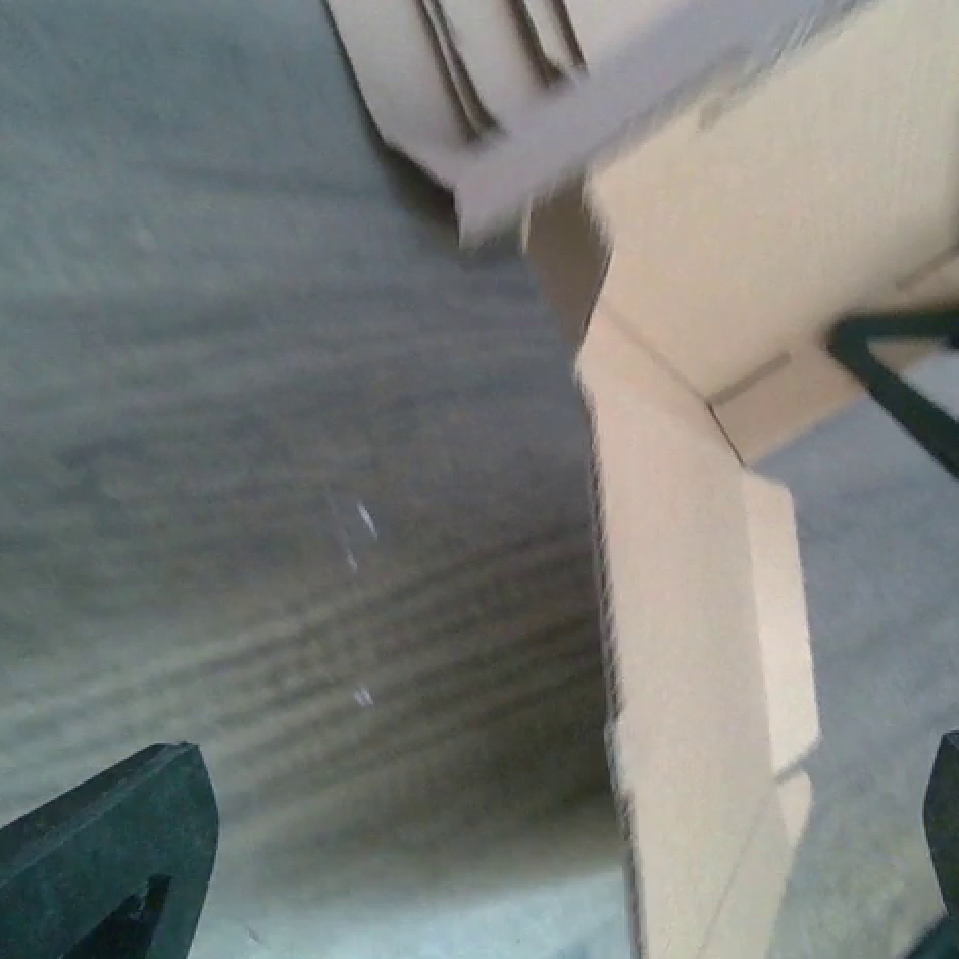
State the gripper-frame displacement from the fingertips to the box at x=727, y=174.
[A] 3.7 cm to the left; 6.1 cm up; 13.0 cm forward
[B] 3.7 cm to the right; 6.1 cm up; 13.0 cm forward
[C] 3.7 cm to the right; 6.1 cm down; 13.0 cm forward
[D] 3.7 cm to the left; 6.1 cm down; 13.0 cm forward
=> B
